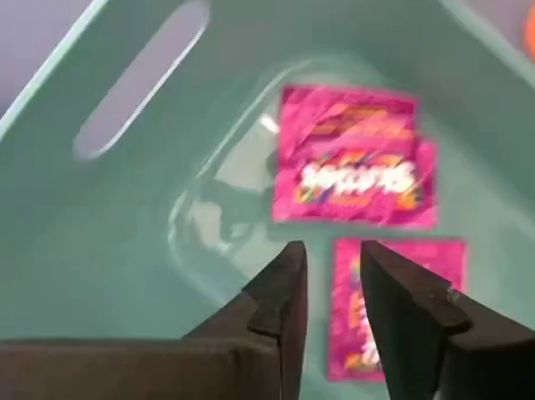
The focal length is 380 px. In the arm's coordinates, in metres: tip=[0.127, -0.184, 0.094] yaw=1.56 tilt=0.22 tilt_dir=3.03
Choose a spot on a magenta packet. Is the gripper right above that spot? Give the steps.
Magenta packet: at (356, 161)
Going straight down, the gripper lands at: (311, 205)
Error right in the image ~ 0.025 m
Error up in the image ~ 0.024 m
Image right, in the arm's axes = (cos(yaw), sin(yaw)) = (cos(1.56), sin(1.56)) = (0.011, 1.000)
Image up, in the arm's axes = (-sin(yaw), cos(yaw)) = (-1.000, 0.011)
Move = error right * image right + error up * image up = 0.025 * (0.011, 1.000) + 0.024 * (-1.000, 0.011) = (-0.024, 0.025) m
Target = tip + move = (0.127, -0.184) + (-0.024, 0.025) = (0.103, -0.159) m
Length of the move = sqrt((-0.024)**2 + 0.025**2) = 0.035 m
Lined up (within 0.02 m)? 0.035 >= 0.02, so no
